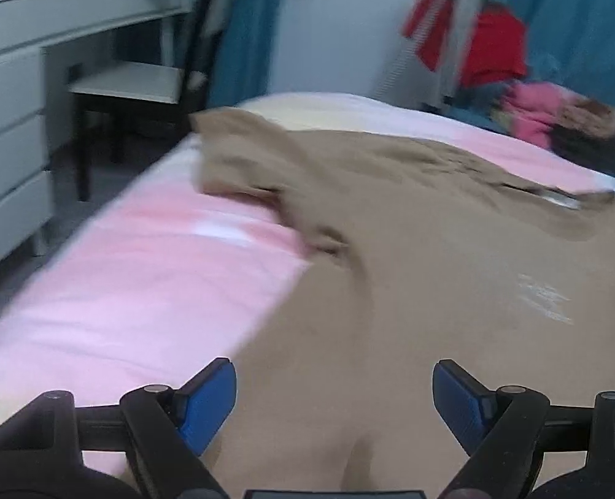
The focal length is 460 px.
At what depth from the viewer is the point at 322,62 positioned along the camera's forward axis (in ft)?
5.672

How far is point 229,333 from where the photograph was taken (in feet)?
0.963

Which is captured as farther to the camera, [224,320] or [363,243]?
[363,243]

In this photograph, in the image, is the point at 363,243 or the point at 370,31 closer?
the point at 363,243

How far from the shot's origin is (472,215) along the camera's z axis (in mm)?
445

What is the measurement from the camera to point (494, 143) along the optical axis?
2.055 ft

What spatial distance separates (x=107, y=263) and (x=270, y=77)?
65.13 inches

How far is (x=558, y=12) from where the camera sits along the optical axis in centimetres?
131.7

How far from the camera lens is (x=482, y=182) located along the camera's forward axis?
0.520 meters

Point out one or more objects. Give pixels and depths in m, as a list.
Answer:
- pink bed (159, 273): 0.328 m
- tan T-shirt (429, 260): 0.368 m
- dark chair (159, 76): 1.466 m

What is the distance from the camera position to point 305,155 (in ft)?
1.487

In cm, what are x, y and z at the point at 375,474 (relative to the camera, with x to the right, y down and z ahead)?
(3.5, 12.1, 22.3)

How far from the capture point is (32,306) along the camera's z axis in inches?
11.09

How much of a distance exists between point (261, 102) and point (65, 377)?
51.7cm

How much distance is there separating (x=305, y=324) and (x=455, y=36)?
3.491 feet

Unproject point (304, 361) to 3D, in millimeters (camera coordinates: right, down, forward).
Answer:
(-2, 66, 265)

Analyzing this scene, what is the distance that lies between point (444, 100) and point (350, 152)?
102.7 centimetres

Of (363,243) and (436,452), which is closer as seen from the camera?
(436,452)
